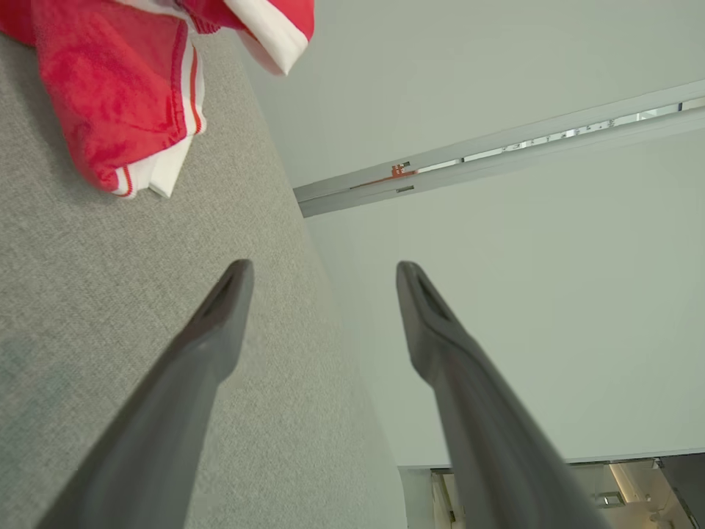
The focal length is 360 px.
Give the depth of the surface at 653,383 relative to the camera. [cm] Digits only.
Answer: 93.6
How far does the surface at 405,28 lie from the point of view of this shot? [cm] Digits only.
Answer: 59.2
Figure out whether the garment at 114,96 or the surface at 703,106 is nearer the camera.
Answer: garment at 114,96
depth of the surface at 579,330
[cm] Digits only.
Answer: 87.6
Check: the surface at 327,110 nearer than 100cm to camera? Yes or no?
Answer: yes
